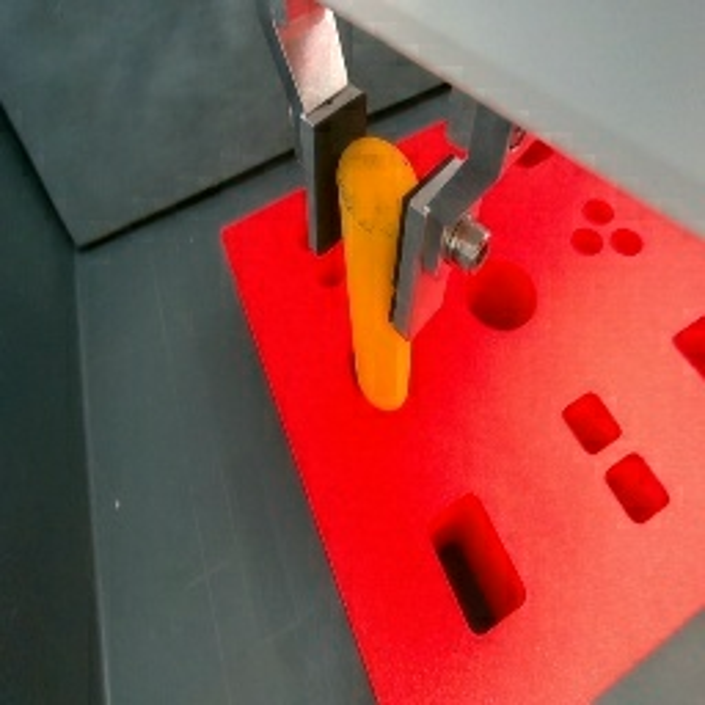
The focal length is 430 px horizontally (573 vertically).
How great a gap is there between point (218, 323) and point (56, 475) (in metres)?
0.112

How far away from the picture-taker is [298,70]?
0.392 feet

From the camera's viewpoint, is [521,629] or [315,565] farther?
[315,565]

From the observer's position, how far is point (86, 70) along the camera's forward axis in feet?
0.992

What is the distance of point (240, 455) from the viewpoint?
9.61 inches

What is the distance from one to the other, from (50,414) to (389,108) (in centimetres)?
30.3

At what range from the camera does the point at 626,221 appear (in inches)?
9.14

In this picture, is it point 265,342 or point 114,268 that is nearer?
point 265,342

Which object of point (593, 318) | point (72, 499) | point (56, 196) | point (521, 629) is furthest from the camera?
point (56, 196)

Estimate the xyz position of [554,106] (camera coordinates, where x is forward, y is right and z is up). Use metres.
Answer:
(0.061, 0.030, 0.027)

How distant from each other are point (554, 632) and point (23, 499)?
9.09 inches

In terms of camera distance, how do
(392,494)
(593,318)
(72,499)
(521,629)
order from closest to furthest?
1. (521,629)
2. (392,494)
3. (593,318)
4. (72,499)

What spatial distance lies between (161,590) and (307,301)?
0.433 ft

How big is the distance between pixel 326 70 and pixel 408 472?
0.387ft

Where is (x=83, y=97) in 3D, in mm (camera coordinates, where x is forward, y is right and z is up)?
(304, -186, 138)

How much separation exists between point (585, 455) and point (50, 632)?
0.236 m

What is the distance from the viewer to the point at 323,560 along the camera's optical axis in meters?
0.216

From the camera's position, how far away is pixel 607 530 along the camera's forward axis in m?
0.164

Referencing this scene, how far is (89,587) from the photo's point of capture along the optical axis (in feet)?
0.704

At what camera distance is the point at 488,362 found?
0.659 ft

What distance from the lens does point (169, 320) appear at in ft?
0.953

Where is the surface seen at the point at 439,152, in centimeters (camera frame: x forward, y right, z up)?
(26.5, 5.8, 9.4)

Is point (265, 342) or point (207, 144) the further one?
point (207, 144)
